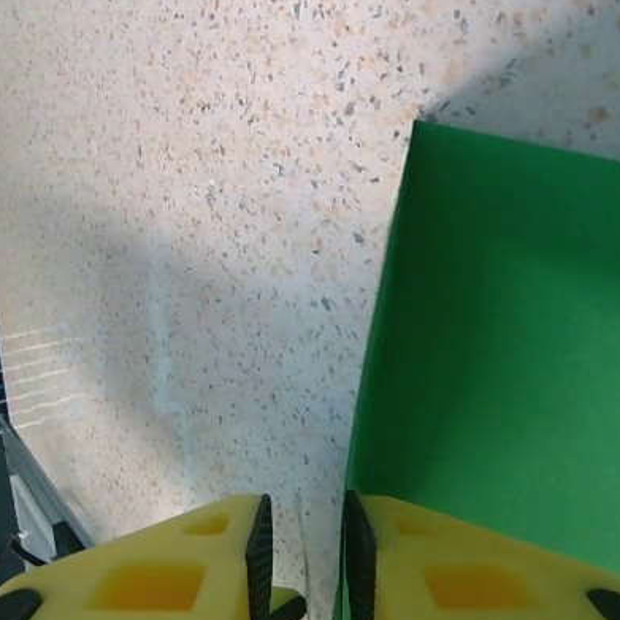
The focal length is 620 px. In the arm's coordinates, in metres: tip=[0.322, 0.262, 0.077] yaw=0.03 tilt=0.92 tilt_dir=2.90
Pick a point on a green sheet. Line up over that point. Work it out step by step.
Green sheet: pixel (585, 373)
Where the gripper would land: (548, 408)
Gap right in the image ~ 0.007 m
Gap up in the image ~ 0.010 m
Image right, in the arm's axes = (cos(yaw), sin(yaw)) = (cos(0.03), sin(0.03)) = (1.000, 0.030)
Image up, in the arm's axes = (-sin(yaw), cos(yaw)) = (-0.030, 1.000)
Move = gap right * image right + gap up * image up = 0.007 * (1.000, 0.030) + 0.010 * (-0.030, 1.000) = (0.007, 0.010) m
Goal = tip + move = (0.322, 0.262) + (0.007, 0.010) = (0.329, 0.272) m
Length of the move = sqrt(0.007**2 + 0.010**2) = 0.012 m
Lined up to begin with (within 0.02 m)? 0.012 < 0.02, so yes
